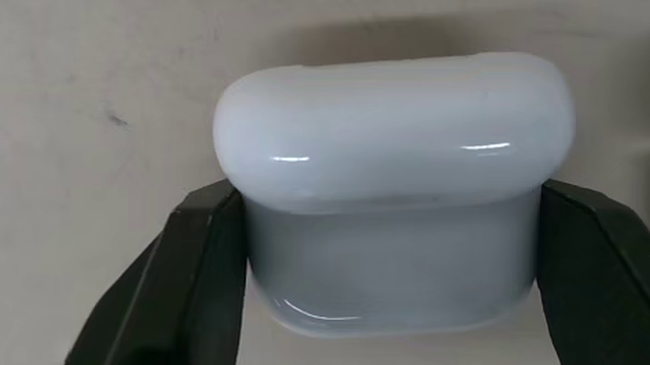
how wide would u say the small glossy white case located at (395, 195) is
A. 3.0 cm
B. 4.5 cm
B.
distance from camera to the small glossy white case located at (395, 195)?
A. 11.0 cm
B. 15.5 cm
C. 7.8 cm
C.
